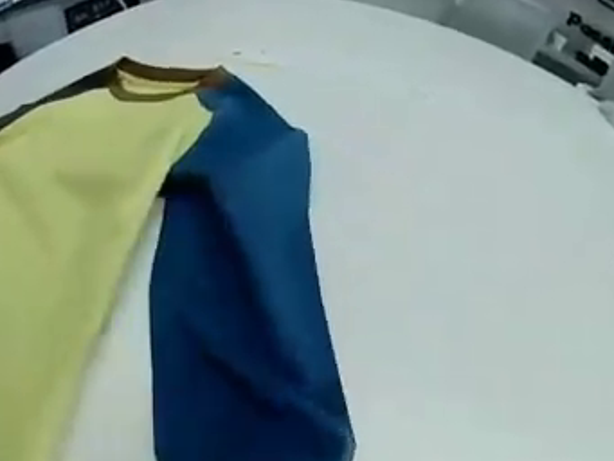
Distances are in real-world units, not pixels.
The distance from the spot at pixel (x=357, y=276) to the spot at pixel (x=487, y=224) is 12.5 cm.
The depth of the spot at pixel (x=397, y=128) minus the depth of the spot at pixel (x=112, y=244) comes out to 15.2 cm.
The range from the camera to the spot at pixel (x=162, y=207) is 23.6 cm.
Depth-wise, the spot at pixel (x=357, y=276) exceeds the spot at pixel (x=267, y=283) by 3.7 cm.
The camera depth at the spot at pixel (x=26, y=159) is 25.5 cm.
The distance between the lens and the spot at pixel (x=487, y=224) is 27.0 cm.
